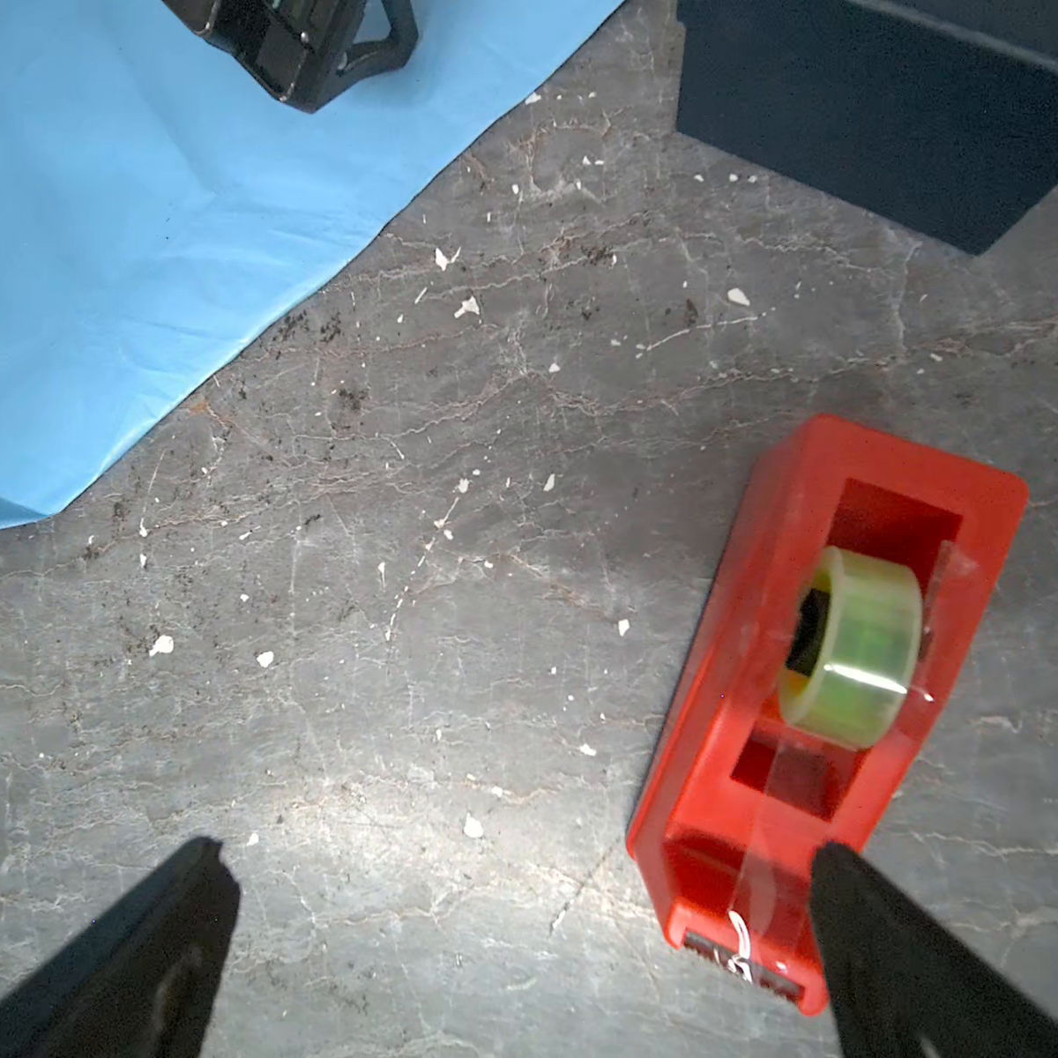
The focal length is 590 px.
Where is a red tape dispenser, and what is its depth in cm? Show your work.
Location: (827, 715)
Edge pixels: (703, 955), (908, 441)
Size in pixels = sqrt((908 - 703)^2 + (955 - 441)^2) = 553 px
Physical size: about 14.2 cm
Distance = focal length * physical size / size in pixels = 590 * 14.2 / 553 = 15.2 cm
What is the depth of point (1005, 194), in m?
0.194
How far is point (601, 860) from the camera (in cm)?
23.2
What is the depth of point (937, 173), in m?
0.201
